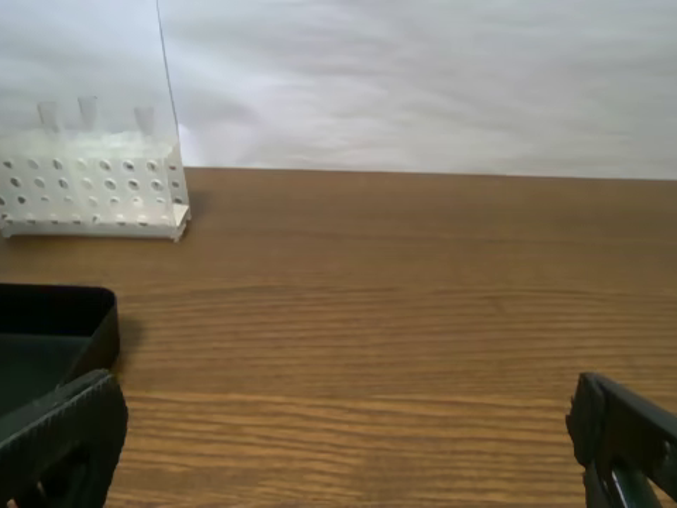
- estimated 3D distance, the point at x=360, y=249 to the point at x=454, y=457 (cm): 23.7
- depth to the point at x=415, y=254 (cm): 45.8
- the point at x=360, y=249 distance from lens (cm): 46.6
